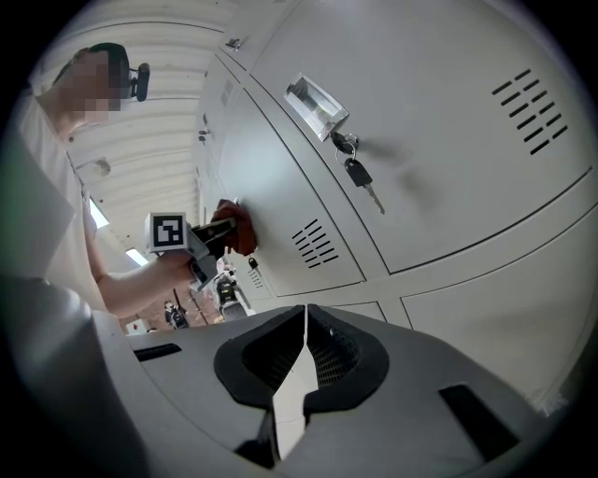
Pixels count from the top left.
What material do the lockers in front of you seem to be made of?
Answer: They seem to be made of painted metal.
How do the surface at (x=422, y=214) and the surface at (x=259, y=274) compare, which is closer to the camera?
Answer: The surface at (x=422, y=214), by the look of it.
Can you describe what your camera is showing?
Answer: A wide-angle view shows a gripper in front of light grey metal lockers with keys in their locks, while a person in a cap on the left holds a device with a black-and-white square marker near them.
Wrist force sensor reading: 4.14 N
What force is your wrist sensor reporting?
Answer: My wrist force sensor is reporting 4.14 N.
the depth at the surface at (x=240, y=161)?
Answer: 27.6 cm from the camera.
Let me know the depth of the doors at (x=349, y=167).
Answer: I'd say 10.0 cm.
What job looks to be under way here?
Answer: Probably opening or using a locker
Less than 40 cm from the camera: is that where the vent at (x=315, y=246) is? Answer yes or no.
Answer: yes
